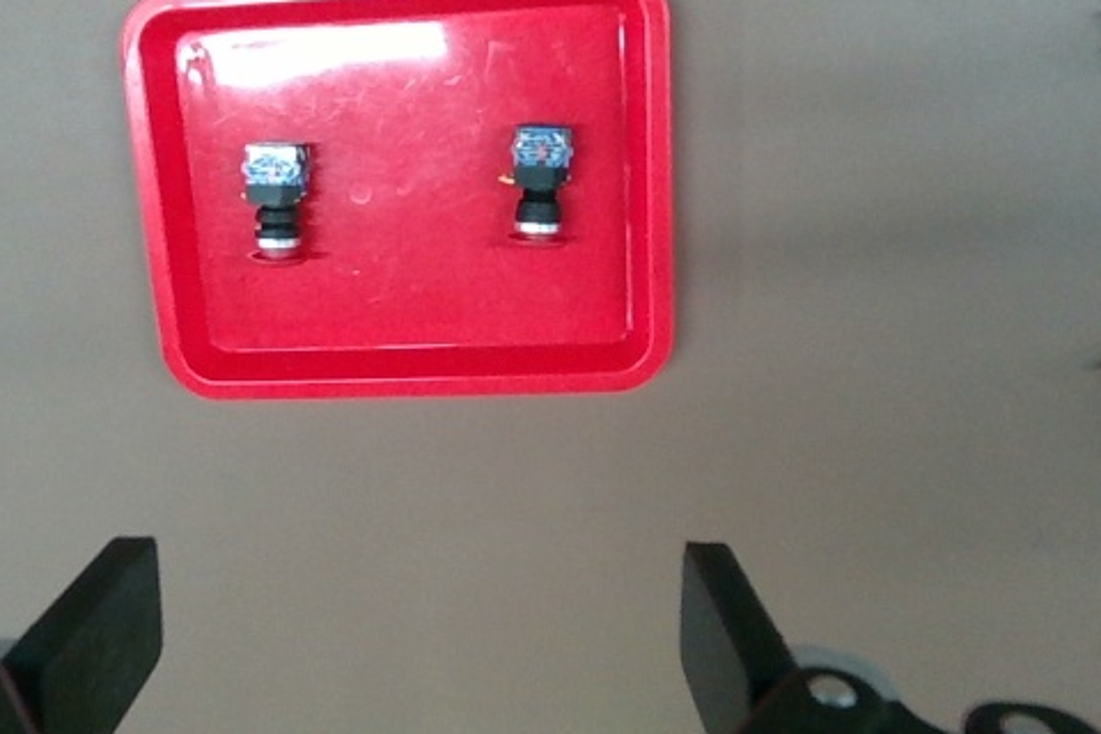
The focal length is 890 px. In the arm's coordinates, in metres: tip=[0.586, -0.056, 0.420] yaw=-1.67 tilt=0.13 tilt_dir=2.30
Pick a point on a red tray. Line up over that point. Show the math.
Red tray: at (407, 76)
Spot straight below the gripper: (516, 241)
Gap right in the image ≈ -0.068 m
Gap up in the image ≈ 0.105 m
Image right, in the arm's axes = (cos(yaw), sin(yaw)) = (cos(-1.67), sin(-1.67)) = (-0.099, -0.995)
Image up, in the arm's axes = (-sin(yaw), cos(yaw)) = (0.995, -0.099)
Move = gap right * image right + gap up * image up = -0.068 * (-0.099, -0.995) + 0.105 * (0.995, -0.099) = (0.111, 0.057) m
Target = tip + move = (0.586, -0.056) + (0.111, 0.057) = (0.697, 0.001) m
Length of the move = sqrt(0.111^2 + 0.057^2) = 0.125 m
Lined up before moving (within 0.02 m)? 0.125 >= 0.02, so no
